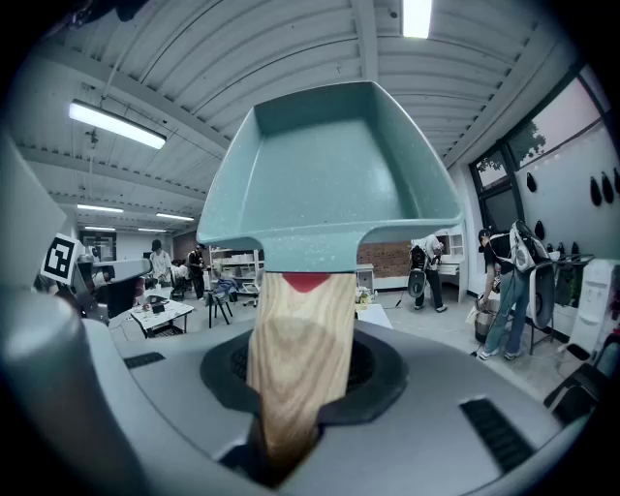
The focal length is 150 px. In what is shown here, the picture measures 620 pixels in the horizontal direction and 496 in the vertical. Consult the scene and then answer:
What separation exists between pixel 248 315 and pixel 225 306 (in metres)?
0.829

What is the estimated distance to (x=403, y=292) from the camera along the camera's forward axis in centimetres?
320.0

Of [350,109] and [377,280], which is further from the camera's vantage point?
[377,280]

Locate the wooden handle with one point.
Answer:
(296, 358)

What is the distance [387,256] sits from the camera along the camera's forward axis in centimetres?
349.1

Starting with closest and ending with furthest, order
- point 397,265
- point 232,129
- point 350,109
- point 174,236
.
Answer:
point 350,109 → point 232,129 → point 397,265 → point 174,236

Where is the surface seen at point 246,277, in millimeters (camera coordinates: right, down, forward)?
(-1755, 950, 4032)

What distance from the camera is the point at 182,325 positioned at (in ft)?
7.227

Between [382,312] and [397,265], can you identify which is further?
[397,265]

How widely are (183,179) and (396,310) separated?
5.137 metres

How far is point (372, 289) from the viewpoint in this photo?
10.517 feet

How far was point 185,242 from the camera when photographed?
5691 millimetres

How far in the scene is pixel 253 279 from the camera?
158.19 inches

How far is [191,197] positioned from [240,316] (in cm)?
315.0

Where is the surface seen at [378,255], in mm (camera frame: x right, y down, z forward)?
(1832, 271, 3568)

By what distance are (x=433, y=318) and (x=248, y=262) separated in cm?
441.5

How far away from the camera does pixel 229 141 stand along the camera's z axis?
179.3cm

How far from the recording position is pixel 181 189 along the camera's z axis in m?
2.782
